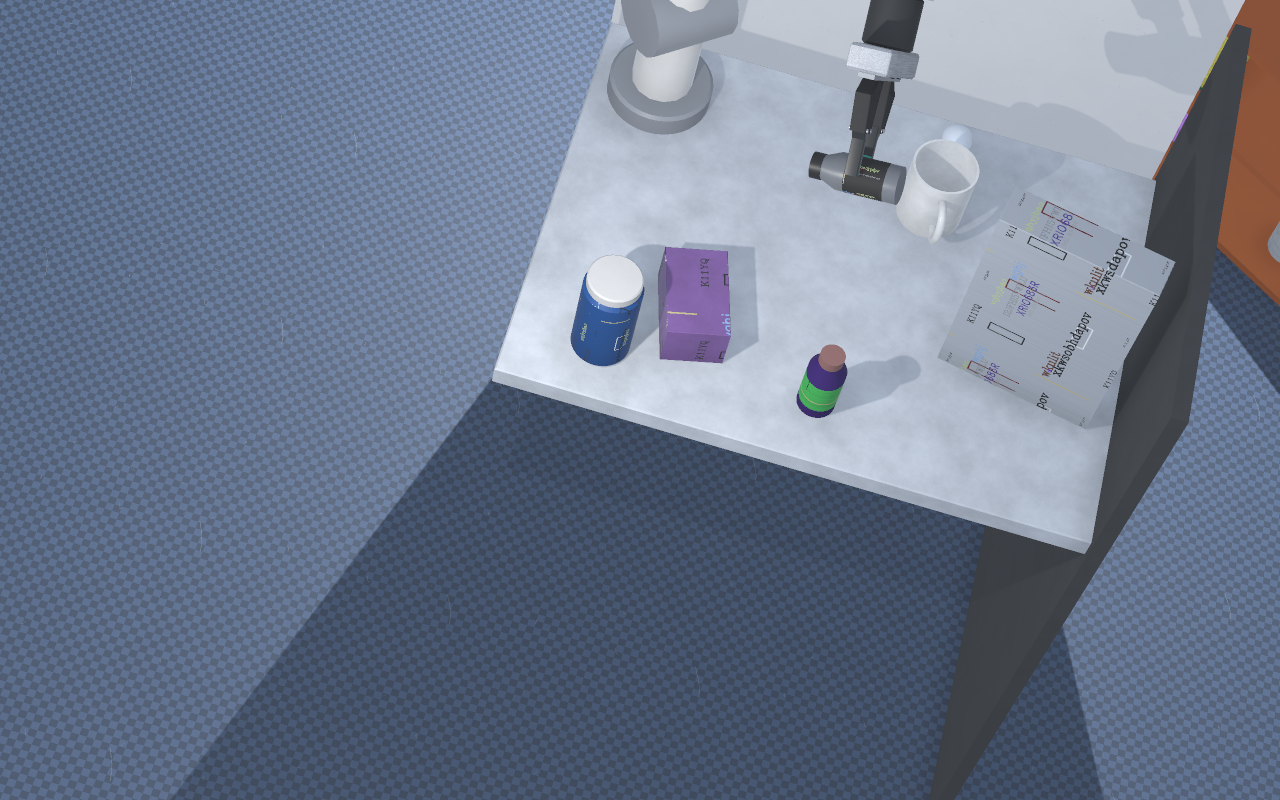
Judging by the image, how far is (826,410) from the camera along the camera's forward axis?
316.1cm

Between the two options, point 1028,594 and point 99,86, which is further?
point 99,86

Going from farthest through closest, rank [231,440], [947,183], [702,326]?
[231,440]
[947,183]
[702,326]

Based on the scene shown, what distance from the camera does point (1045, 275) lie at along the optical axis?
3.033m

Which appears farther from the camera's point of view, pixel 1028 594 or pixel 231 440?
pixel 231 440

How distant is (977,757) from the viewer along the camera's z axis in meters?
3.631

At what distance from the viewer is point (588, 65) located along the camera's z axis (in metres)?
4.471

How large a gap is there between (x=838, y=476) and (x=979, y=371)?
0.228m

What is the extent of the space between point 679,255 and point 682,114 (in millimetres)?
236

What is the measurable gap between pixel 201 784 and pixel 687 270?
1096 mm

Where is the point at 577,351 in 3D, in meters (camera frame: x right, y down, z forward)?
(-0.074, -0.058, 3.157)

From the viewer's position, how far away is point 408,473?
4014mm

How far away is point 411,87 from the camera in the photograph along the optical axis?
172.97 inches

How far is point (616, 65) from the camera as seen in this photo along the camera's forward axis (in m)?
3.362

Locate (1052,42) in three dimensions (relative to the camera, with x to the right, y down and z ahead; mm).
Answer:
(532, -461, 3435)

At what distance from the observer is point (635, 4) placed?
3225mm

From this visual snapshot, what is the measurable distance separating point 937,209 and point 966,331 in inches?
7.40
